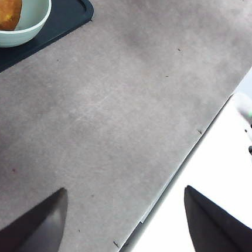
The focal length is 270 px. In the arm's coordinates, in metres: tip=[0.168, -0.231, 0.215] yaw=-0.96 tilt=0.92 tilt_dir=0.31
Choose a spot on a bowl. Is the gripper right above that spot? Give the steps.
Bowl: at (35, 15)
Going straight down, the gripper lands at: (60, 242)
Error right in the picture: about -0.071 m
Error up in the picture: about 0.265 m
Picture right, in the arm's axes = (cos(yaw), sin(yaw)) = (cos(-0.96), sin(-0.96)) = (0.574, -0.819)
Picture up, in the arm's axes = (-sin(yaw), cos(yaw)) = (0.819, 0.574)
Move = error right * picture right + error up * picture up = -0.071 * (0.574, -0.819) + 0.265 * (0.819, 0.574) = (0.176, 0.210) m
Goal = tip + move = (0.168, -0.231) + (0.176, 0.210) = (0.344, -0.021) m
Length of the move = sqrt(0.176^2 + 0.210^2) = 0.274 m
Lined up (within 0.02 m)? 0.274 >= 0.02, so no
